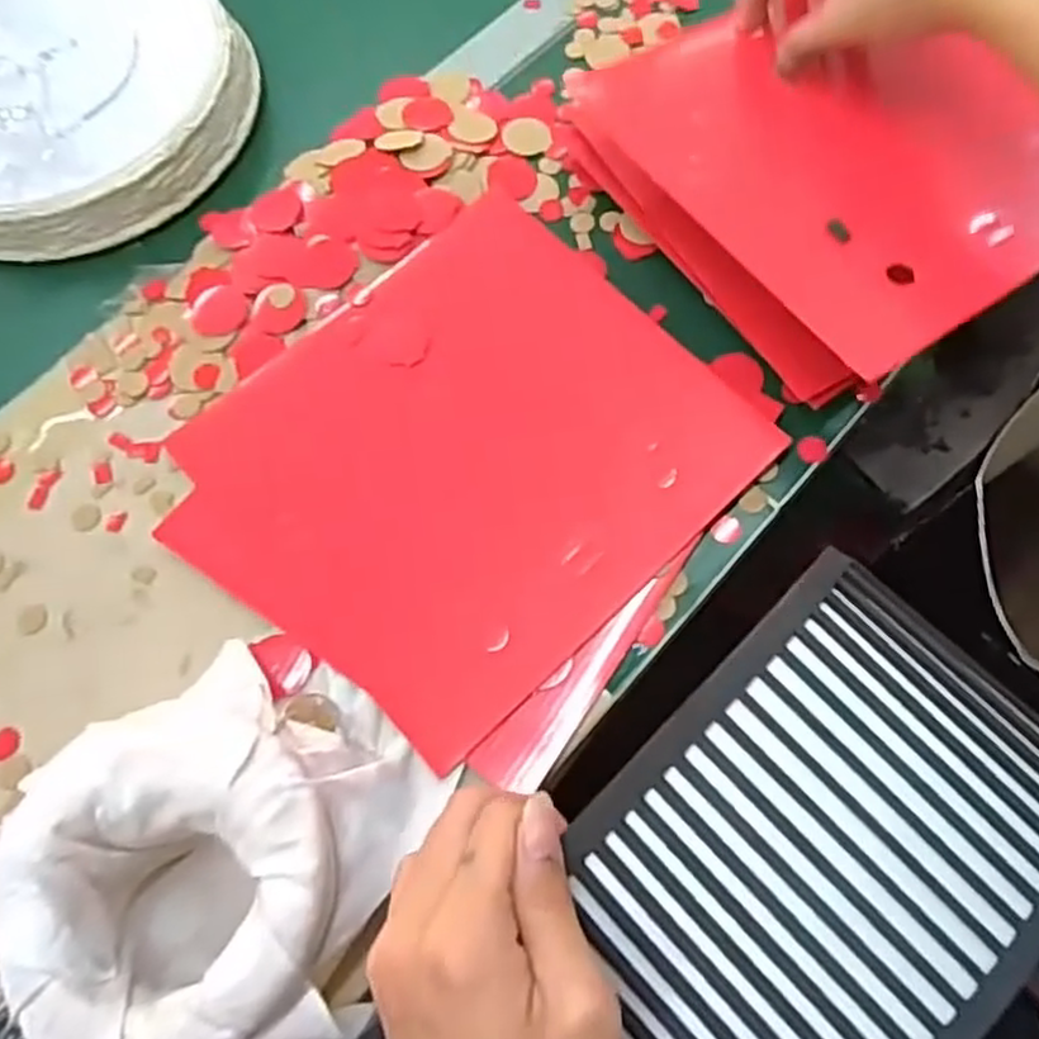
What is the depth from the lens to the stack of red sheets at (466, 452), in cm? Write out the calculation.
Edges: (623, 295), (290, 640)
Real size across the line of sight ≈ 23.6 cm
Size in the image = √((623 - 290)² + (640 - 295)²) = 479 px
Focal length ≈ 870 px
Depth = focal length · real size / size in the image = 870 · 23.6 / 479 = 42.9 cm
